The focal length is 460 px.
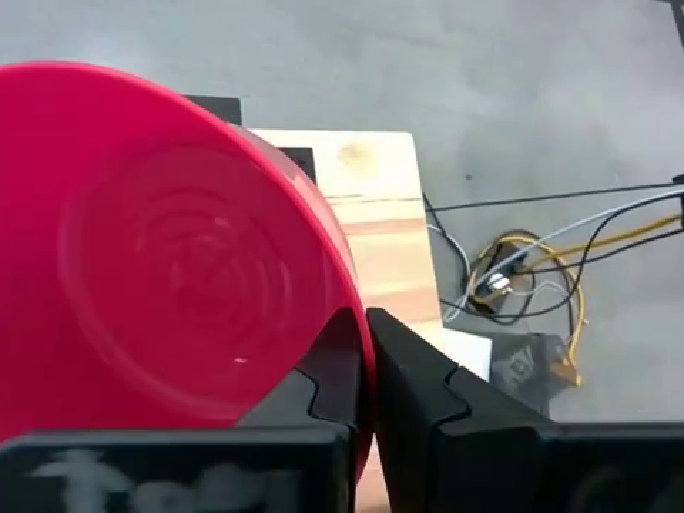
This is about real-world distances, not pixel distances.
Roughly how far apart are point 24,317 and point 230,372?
0.06 m

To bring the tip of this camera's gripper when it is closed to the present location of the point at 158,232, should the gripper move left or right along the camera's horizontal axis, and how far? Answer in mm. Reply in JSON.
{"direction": "left", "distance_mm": 65}

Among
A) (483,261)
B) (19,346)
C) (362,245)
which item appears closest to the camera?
(19,346)

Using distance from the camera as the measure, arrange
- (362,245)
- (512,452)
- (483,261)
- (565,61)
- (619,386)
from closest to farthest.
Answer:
(512,452)
(362,245)
(483,261)
(619,386)
(565,61)

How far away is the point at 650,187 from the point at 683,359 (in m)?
0.66

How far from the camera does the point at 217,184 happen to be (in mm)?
136

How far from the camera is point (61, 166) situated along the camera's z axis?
0.417ft

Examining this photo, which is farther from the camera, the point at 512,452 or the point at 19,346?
the point at 19,346

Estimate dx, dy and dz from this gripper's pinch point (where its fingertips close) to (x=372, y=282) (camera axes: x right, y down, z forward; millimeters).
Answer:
(19, 5, 297)

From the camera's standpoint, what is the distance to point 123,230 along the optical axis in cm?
14.3

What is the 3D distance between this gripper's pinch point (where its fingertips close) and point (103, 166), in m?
0.09

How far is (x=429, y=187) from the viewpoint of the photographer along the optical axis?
4.752ft

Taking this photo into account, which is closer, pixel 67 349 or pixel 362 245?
pixel 67 349

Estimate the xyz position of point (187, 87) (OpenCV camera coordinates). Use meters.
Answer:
(-0.421, -0.459, 1.240)

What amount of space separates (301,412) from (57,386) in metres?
0.11

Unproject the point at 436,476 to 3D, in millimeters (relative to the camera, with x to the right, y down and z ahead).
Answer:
(12, 29, 61)

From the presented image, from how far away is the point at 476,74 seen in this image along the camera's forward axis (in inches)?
63.56

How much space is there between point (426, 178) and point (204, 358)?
4.469 feet

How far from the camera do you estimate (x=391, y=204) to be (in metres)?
0.43

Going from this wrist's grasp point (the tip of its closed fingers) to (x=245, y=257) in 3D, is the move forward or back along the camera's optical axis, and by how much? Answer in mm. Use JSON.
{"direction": "forward", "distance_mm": 35}

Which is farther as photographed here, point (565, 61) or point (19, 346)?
point (565, 61)

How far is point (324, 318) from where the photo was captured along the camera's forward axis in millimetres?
138

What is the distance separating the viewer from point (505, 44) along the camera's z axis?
1689mm

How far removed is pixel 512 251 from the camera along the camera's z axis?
151.7 centimetres

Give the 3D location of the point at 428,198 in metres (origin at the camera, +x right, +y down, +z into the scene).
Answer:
(0.264, -0.178, 1.439)

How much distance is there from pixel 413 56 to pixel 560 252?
80.9 centimetres

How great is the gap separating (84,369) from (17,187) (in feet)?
0.19
